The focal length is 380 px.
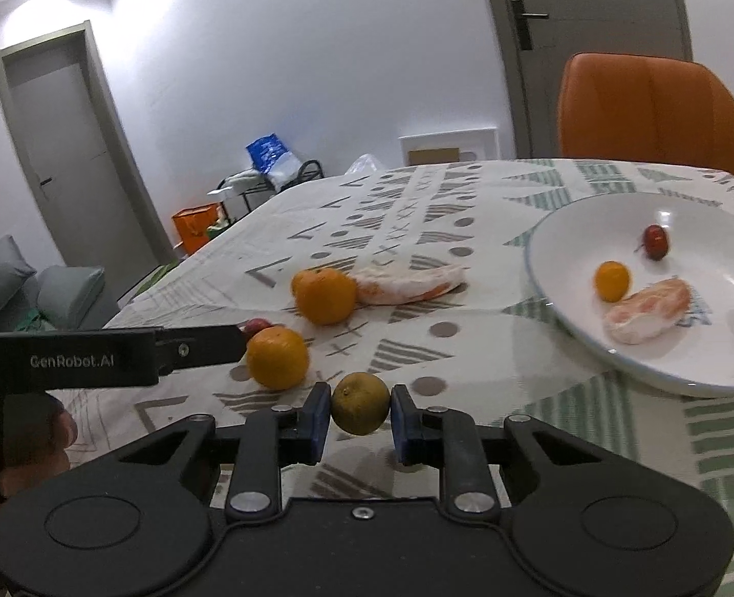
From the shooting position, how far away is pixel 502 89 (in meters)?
1.39

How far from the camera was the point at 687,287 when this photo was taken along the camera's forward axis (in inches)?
6.55

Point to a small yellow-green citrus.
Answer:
[360,403]

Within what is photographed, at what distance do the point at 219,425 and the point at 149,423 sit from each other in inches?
2.40

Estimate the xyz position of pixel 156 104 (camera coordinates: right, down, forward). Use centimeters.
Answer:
(-141.7, -131.3, 205.0)

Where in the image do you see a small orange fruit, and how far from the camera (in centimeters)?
(612, 280), 19.5 centimeters

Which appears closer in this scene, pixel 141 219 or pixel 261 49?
pixel 261 49

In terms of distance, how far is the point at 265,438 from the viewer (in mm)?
79

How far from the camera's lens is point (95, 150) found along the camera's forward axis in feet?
6.63

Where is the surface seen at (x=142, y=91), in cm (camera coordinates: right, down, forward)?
(-155.4, -143.6, 202.3)

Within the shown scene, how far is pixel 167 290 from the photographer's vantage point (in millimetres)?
390

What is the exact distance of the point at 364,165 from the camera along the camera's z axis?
1.68 meters

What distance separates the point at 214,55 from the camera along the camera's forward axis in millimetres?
1723

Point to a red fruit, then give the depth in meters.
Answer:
(655, 242), 0.213 meters

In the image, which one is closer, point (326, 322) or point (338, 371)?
point (338, 371)

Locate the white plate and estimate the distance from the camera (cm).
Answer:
(583, 229), 24.3 cm

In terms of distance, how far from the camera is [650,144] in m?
0.55

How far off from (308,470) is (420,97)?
1722 mm

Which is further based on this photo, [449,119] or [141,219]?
[141,219]

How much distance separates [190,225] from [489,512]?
8.780 feet

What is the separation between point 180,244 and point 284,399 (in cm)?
280.8
